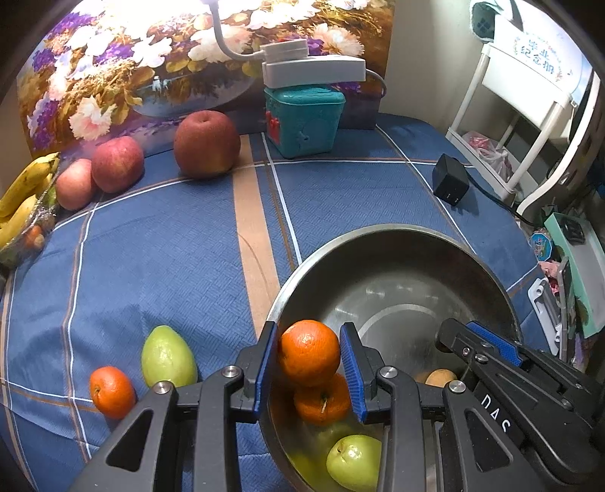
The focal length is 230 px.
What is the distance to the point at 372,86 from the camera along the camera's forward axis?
263 mm

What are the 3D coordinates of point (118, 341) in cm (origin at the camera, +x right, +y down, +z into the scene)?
(-15.3, 6.2, 13.6)

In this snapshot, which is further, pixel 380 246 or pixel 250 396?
pixel 380 246

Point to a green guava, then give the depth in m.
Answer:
(354, 462), 0.094 m

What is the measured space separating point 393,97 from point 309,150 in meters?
0.28

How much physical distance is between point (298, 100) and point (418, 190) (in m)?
0.18

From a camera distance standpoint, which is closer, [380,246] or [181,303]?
[181,303]

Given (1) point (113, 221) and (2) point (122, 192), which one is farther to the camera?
(2) point (122, 192)

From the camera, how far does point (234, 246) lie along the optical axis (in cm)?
18.5

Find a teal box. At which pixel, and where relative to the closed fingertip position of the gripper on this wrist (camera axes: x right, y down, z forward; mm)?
(304, 121), offset (-1, -193, 88)

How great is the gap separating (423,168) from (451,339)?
0.26m

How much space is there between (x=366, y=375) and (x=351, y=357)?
0.01 meters

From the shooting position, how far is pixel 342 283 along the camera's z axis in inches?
6.95

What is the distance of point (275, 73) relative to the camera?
0.17 meters

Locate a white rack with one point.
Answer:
(511, 125)

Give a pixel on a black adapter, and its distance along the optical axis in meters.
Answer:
[451,180], 0.231 meters

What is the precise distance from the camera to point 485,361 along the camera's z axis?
0.07 m

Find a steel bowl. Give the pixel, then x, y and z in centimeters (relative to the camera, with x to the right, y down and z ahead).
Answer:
(397, 229), at (7.5, -3.0, 17.8)

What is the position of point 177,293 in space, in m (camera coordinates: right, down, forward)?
(-0.101, 0.021, 0.161)

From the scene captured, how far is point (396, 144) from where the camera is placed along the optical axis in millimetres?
314

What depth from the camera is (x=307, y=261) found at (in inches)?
6.12

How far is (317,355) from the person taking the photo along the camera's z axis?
10.8cm
